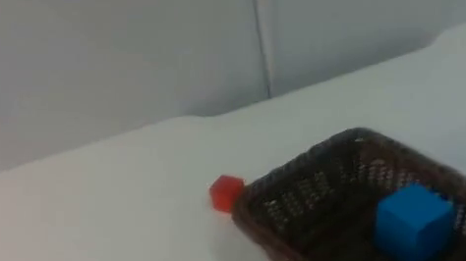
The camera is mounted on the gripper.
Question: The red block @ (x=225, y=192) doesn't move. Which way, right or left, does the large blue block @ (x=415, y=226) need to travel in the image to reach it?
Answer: Left.

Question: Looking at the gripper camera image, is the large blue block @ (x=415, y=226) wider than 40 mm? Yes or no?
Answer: Yes.

